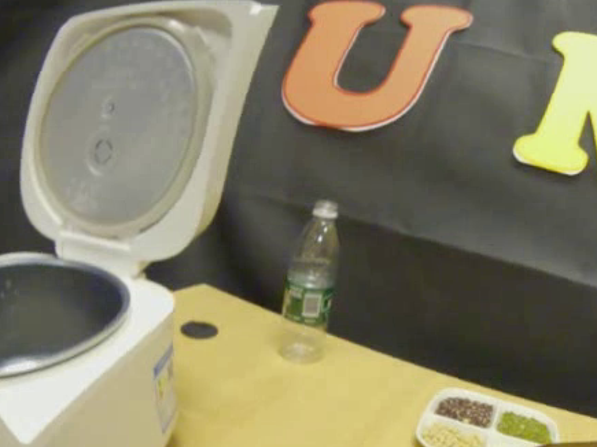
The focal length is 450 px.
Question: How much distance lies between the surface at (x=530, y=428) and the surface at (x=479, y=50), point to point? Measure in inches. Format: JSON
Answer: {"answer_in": 26}

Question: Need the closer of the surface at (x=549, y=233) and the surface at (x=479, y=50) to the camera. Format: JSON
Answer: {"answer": "surface at (x=549, y=233)"}

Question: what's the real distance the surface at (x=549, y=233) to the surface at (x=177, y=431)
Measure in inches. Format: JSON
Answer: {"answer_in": 22}

